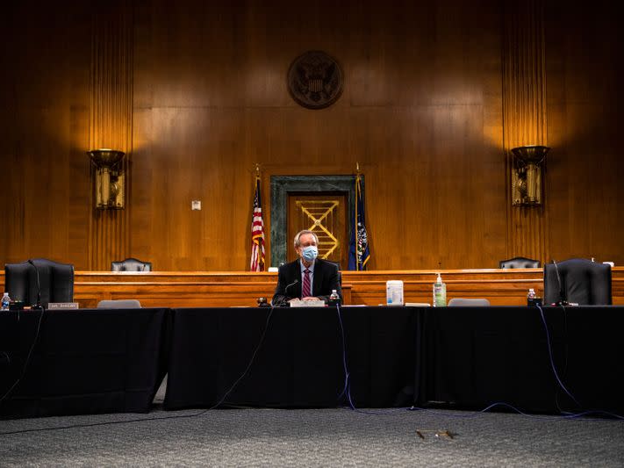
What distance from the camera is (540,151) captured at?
9490 millimetres

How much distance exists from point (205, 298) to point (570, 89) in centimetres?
666

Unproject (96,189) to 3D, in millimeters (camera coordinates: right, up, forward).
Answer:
(-3252, 677, 9675)

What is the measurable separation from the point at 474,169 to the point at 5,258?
728cm

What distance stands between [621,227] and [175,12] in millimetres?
7612

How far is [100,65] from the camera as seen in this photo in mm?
9956

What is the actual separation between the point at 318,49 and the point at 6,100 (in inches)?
192

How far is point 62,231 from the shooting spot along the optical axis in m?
9.76

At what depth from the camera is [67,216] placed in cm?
977

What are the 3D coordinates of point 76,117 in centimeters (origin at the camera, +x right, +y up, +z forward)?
(-365, 181, 993)

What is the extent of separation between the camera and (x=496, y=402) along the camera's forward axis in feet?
13.3

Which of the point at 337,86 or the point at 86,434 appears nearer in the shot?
the point at 86,434

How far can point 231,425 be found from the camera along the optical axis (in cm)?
366

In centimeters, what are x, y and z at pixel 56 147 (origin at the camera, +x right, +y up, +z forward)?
(-395, 133, 988)

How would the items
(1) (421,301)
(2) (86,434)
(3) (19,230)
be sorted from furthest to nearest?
(3) (19,230) → (1) (421,301) → (2) (86,434)

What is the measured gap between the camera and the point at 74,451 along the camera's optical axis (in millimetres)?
3073

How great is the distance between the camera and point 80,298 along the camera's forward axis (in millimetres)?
6992

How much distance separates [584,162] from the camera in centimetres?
984

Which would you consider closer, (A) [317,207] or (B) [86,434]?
(B) [86,434]

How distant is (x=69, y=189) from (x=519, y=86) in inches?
280

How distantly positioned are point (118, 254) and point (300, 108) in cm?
359

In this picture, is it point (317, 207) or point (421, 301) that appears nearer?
point (421, 301)

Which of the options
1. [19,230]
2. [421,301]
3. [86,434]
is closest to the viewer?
[86,434]
